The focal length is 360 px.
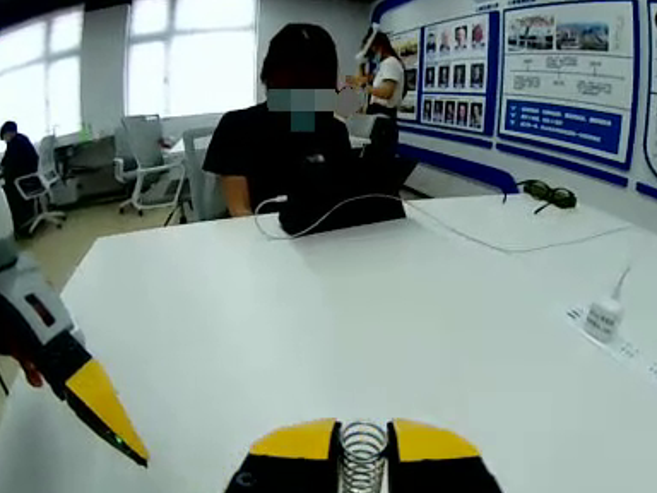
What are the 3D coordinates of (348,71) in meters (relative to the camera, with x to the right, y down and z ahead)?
(0.223, -2.382, 4.491)

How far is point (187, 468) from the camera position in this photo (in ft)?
0.611

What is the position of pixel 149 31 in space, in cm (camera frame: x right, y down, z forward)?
(-231.9, -267.4, 354.9)

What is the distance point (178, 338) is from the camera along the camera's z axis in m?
0.318

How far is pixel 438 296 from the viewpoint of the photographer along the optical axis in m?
0.390

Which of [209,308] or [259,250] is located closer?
[209,308]

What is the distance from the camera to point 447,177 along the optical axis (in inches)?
128.33

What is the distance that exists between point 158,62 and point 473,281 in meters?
4.691

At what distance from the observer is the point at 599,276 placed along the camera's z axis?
0.423 m

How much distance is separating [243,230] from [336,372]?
0.372 meters

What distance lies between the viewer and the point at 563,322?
1.064ft

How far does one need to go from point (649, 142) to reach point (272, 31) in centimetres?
429.1

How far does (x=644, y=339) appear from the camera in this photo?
0.275m

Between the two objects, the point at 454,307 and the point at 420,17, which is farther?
the point at 420,17

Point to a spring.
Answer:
(360, 473)

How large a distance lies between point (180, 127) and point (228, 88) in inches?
30.75

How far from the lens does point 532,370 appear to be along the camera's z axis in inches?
10.34

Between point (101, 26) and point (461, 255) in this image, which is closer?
point (461, 255)
